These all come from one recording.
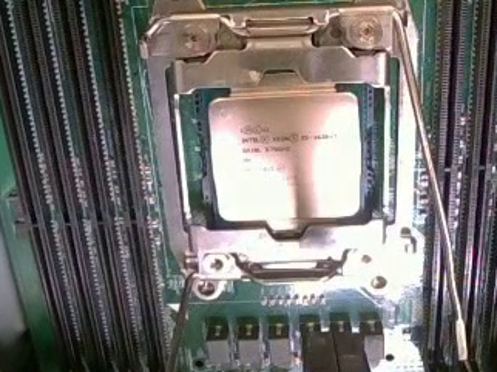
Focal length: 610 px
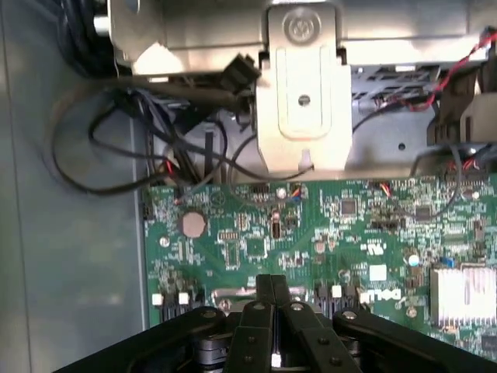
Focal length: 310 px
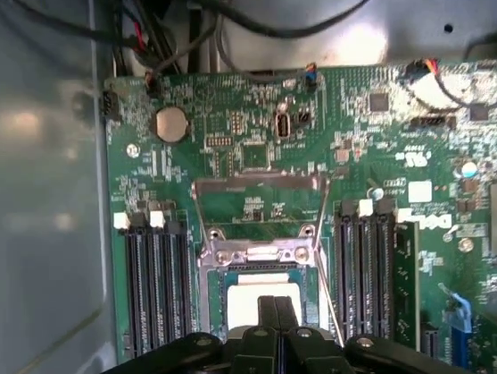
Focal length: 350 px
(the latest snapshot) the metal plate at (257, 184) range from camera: 8.2 inches.
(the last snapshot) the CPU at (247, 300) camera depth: 7.9 inches.
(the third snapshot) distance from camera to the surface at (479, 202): 8.0 inches.
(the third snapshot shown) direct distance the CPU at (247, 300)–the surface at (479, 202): 5.8 inches.
